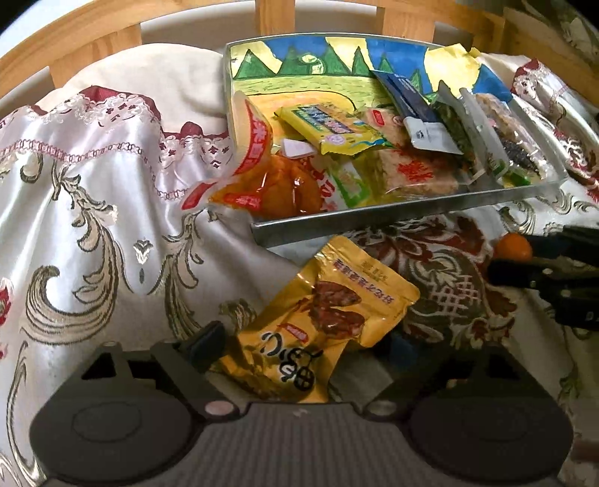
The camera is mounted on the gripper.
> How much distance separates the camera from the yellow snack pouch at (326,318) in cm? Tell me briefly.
Around 13.5cm.
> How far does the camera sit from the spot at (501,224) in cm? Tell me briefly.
19.6cm from the camera.
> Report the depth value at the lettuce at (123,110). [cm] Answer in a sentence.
I don't see any lettuce in this image.
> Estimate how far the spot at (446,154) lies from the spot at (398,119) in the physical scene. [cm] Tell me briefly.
Roughly 5.3cm.
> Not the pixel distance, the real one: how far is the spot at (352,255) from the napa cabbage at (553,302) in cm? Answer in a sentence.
I'd need a view that shows the napa cabbage, and this one doesn't.
